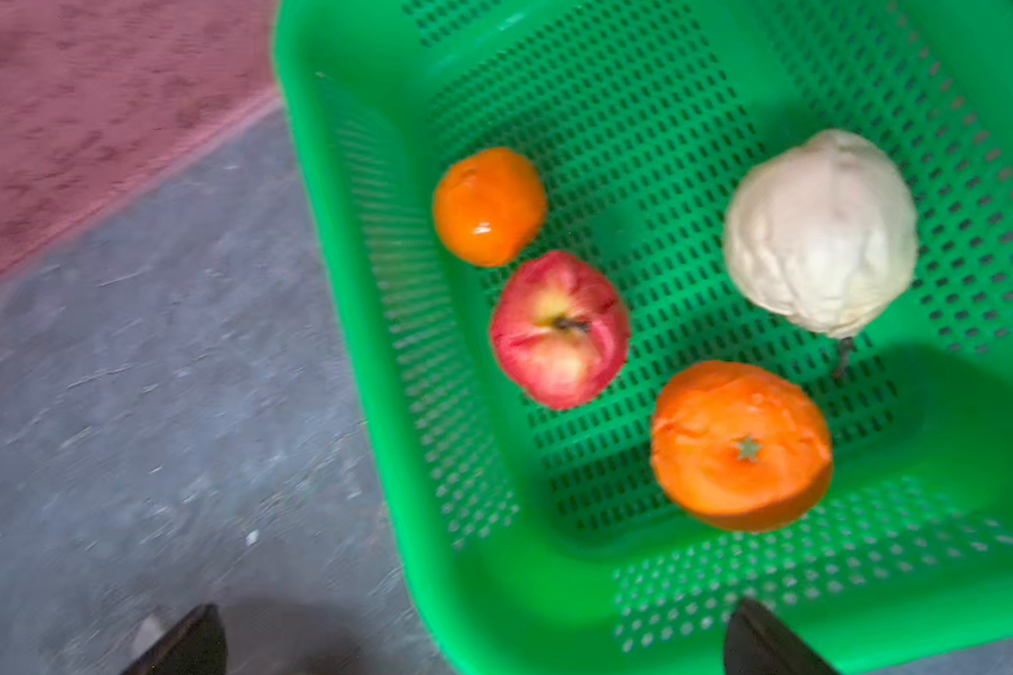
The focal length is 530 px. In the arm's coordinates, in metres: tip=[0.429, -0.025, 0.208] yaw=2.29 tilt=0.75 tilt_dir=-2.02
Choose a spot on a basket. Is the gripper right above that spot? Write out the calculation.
Basket: pixel (344, 2)
Spot straight below the gripper: (593, 518)
Offset right in the image ≈ -0.115 m
Offset up in the image ≈ 0.267 m
Image right, in the arm's axes = (cos(yaw), sin(yaw)) = (cos(2.29), sin(2.29)) = (-0.659, 0.752)
Image up, in the arm's axes = (-sin(yaw), cos(yaw)) = (-0.752, -0.659)
Move = offset right × image right + offset up × image up = -0.115 × (-0.659, 0.752) + 0.267 × (-0.752, -0.659) = (-0.125, -0.262) m
Target = tip + move = (0.429, -0.025) + (-0.125, -0.262) = (0.304, -0.287) m
Length of the move = √((-0.125)² + (-0.262)²) = 0.290 m
Lined up (within 0.02 m)? 0.290 ≥ 0.02, so no
